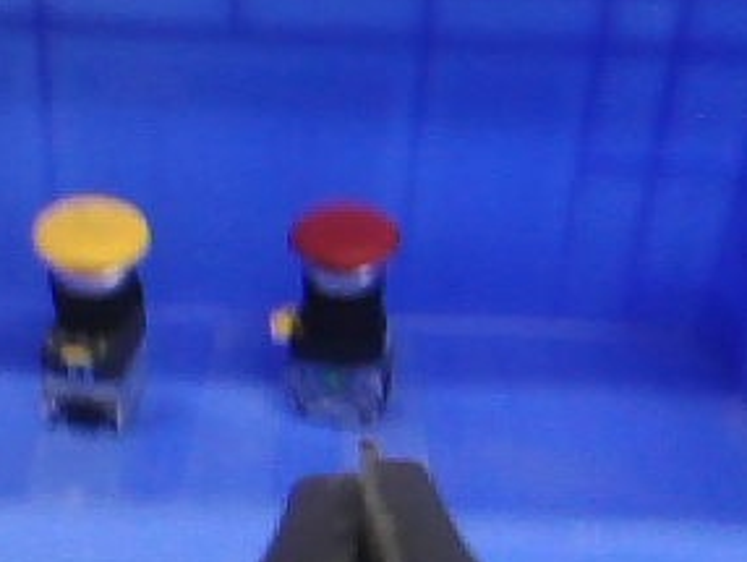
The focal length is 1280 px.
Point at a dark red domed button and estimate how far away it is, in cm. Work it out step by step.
Location: (335, 236)
Edges: (291, 236), (398, 236)
Apparent span = 398 − 291 = 107 px
Physical span ≈ 3.6 cm
Depth = focal length × physical span ÷ apparent span = 1280 × 3.6 ÷ 107 = 43.1 cm
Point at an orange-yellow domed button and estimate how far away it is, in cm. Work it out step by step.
Location: (87, 236)
Edges: (34, 247), (147, 224)
Apparent span = √((147 − 34)² + (247 − 224)²) = 115 px
Physical span ≈ 3.6 cm
Depth = focal length × physical span ÷ apparent span = 1280 × 3.6 ÷ 115 = 40.1 cm
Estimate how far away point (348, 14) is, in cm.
44.1
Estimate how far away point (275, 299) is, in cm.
49.6
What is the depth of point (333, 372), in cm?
43.7
